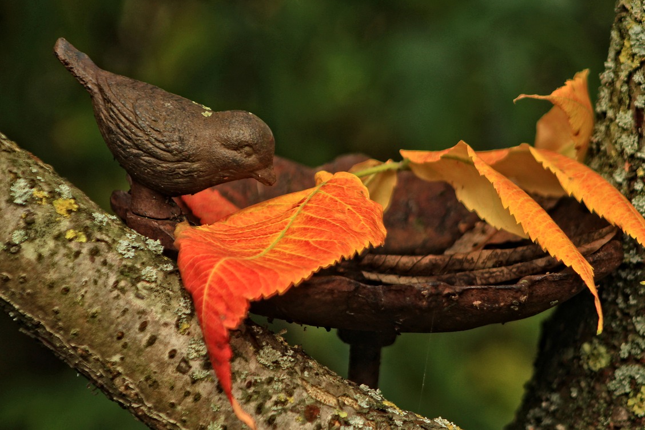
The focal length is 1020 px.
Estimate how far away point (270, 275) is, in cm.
24.1
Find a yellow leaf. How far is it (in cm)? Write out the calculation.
Location: (501, 205)
Opposite edges: (401, 151), (601, 309)
Size in the image = sqrt((601 - 401)**2 + (309 - 151)**2) = 255 px
Real size ~ 7.4 cm
Depth = focal length * real size / size in the image = 1020 * 7.4 / 255 = 29.6 cm
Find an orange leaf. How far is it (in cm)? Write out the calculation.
Location: (270, 255)
Opposite edges: (195, 310), (362, 184)
Size in the image = sqrt((362 - 195)**2 + (310 - 184)**2) = 209 px
Real size ~ 5.2 cm
Depth = focal length * real size / size in the image = 1020 * 5.2 / 209 = 25.4 cm
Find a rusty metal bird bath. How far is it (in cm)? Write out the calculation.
Location: (420, 270)
Opposite edges: (116, 211), (610, 270)
Size in the image = sqrt((610 - 116)**2 + (270 - 211)**2) = 498 px
Real size ~ 13.8 cm
Depth = focal length * real size / size in the image = 1020 * 13.8 / 498 = 28.3 cm
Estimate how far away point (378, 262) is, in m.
0.302
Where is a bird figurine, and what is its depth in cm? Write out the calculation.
Location: (172, 132)
Opposite edges: (54, 49), (273, 181)
Size in the image = sqrt((273 - 54)**2 + (181 - 49)**2) = 256 px
Real size ~ 6.8 cm
Depth = focal length * real size / size in the image = 1020 * 6.8 / 256 = 27.1 cm
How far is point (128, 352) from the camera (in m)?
0.251
